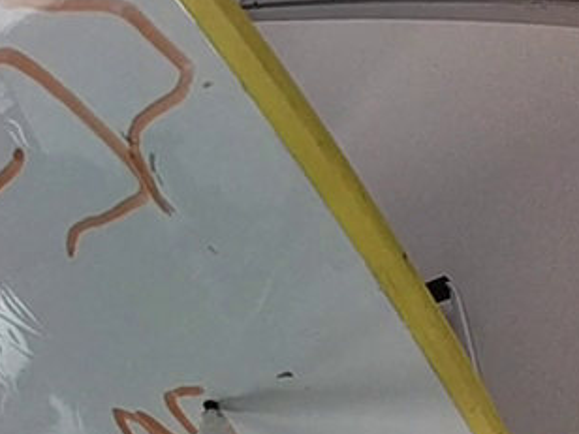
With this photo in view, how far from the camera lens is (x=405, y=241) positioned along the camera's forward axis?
0.34m

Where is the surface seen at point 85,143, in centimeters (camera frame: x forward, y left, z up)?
(11.0, 3.6, 1.3)

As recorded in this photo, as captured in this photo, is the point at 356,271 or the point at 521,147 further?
the point at 521,147

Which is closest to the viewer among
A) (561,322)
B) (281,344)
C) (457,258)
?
(281,344)

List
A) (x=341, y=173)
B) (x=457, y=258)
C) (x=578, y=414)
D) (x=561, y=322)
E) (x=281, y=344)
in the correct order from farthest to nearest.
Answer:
(x=457, y=258), (x=561, y=322), (x=578, y=414), (x=281, y=344), (x=341, y=173)

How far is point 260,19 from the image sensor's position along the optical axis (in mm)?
638

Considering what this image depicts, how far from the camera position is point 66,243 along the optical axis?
4.82 inches

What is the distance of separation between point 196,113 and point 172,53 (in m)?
0.01

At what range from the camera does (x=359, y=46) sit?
0.48 meters

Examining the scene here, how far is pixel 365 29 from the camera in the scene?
0.49 metres

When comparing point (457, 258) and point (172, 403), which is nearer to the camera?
point (172, 403)

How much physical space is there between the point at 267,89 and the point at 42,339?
0.08 metres

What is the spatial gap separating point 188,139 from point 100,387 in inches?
2.81

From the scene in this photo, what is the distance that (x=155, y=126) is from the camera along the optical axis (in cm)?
10.6

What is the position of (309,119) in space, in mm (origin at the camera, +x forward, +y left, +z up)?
(102, -3, 15)

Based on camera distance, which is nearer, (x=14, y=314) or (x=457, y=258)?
(x=14, y=314)

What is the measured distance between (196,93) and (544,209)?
0.779 ft

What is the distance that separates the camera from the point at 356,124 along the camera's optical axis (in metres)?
0.42

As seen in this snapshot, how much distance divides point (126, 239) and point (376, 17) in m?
0.43

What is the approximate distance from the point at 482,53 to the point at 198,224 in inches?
12.75

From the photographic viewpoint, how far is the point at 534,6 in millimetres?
400

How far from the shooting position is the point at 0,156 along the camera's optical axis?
11.4 centimetres

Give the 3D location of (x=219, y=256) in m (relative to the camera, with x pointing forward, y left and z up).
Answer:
(0.118, 0.013, -0.007)
